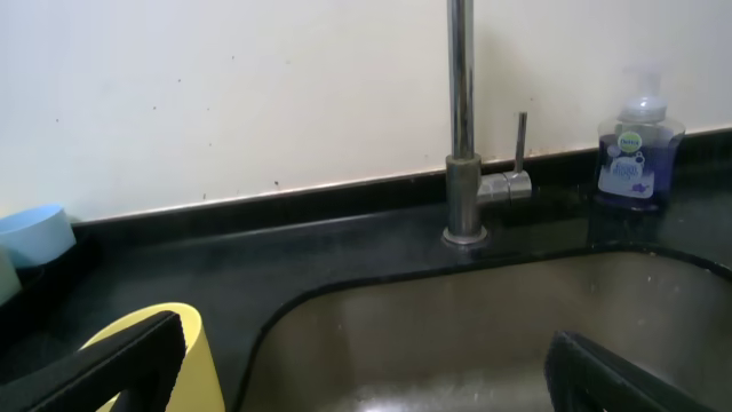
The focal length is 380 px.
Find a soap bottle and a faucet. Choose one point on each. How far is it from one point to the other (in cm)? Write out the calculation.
Soap bottle: at (642, 135), depth ≈ 41.2 cm
Faucet: at (474, 190), depth ≈ 40.3 cm
Difference in the image plane ≈ 20.0 cm
Depth difference = 41.2 - 40.3 = 0.9 cm
Distance = √(difference in the image plane² + depth difference²) = √(20.0² + 0.9²) = 20.0 cm
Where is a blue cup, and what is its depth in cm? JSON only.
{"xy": [37, 234], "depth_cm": 43.0}
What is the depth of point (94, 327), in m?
0.38
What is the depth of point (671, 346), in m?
0.37
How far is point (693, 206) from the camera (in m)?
0.43
